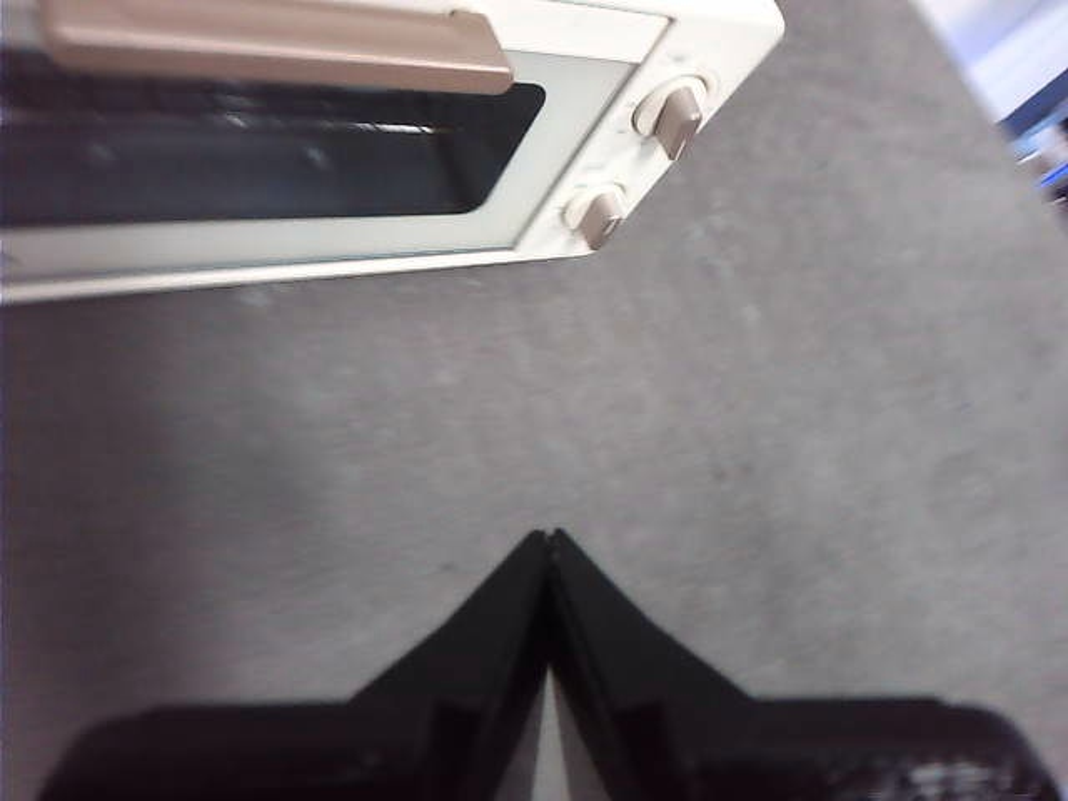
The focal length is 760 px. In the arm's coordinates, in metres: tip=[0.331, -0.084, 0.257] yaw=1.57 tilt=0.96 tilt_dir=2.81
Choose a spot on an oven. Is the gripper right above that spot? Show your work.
Oven: at (336, 151)
Going straight down, the gripper lands at: (303, 747)
Error right in the picture ≈ -0.039 m (measured in the arm's xy plane; from this camera angle, the point appears right of the landing spot)
Error up in the picture ≈ 0.212 m
Picture right, in the arm's axes = (cos(yaw), sin(yaw)) = (cos(1.57), sin(1.57)) = (0.001, 1.000)
Picture up, in the arm's axes = (-sin(yaw), cos(yaw)) = (-1.000, 0.001)
Move = error right × picture right + error up × picture up = -0.039 × (0.001, 1.000) + 0.212 × (-1.000, 0.001) = (-0.212, -0.039) m
Goal = tip + move = (0.331, -0.084) + (-0.212, -0.039) = (0.119, -0.123) m
Distance to move = √((-0.212)² + (-0.039)²) = 0.216 m
Lined up (within 0.02 m)? 0.216 ≥ 0.02, so no
